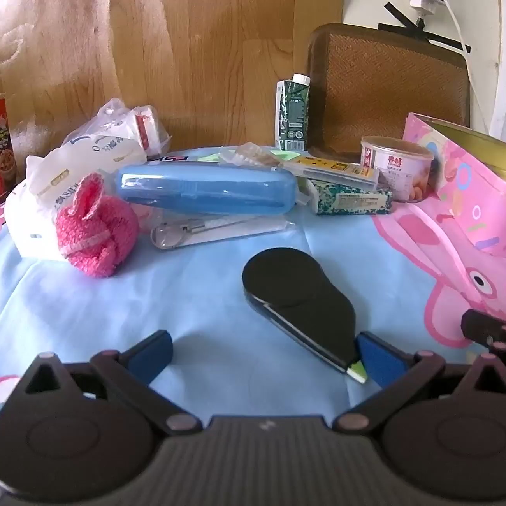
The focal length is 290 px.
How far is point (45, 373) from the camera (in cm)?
6.8
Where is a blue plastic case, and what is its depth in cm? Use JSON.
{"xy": [206, 189], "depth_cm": 18.1}
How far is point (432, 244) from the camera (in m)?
0.203
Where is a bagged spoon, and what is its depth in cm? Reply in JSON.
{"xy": [217, 230], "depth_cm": 21.2}
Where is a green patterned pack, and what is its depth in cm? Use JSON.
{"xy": [354, 201], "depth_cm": 22.7}
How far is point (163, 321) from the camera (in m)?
0.148
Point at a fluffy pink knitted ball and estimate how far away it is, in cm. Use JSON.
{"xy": [95, 230], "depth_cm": 15.7}
